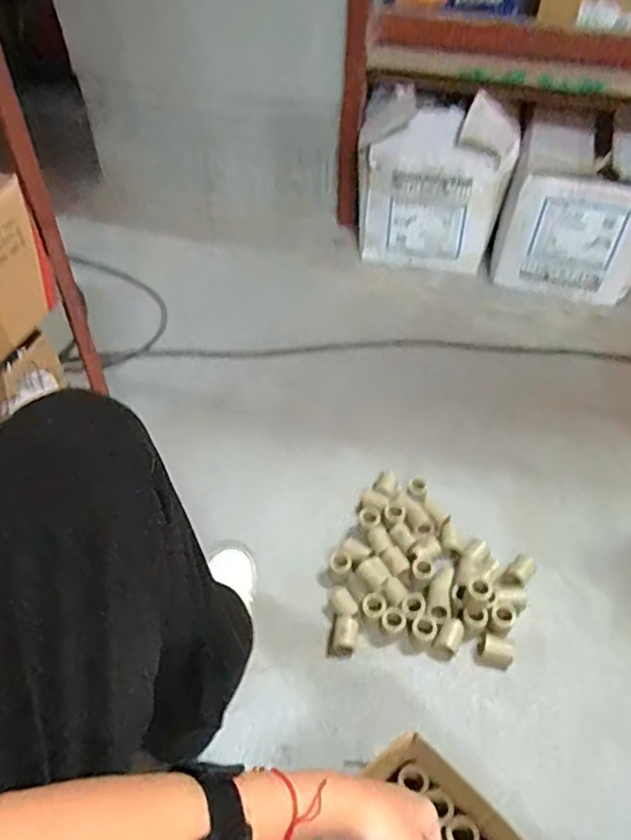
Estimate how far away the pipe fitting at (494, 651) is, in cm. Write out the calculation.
Endpoints: (477, 646), (513, 657)
Real span ≈ 4.5 cm
Span in pixels = √((513 − 477)² + (657 − 646)²) = 38 px
Focal length ≈ 610 px
Distance from the camera = focal length × real span / span in pixels = 610 × 4.5 / 38 = 72.2 cm
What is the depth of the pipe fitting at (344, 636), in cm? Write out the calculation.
Endpoints: (347, 616), (342, 656)
Real span ≈ 4.9 cm
Span in pixels = √((347 − 342)² + (656 − 616)²) = 40 px
Distance from the camera = focal length × real span / span in pixels = 610 × 4.9 / 40 = 74.7 cm
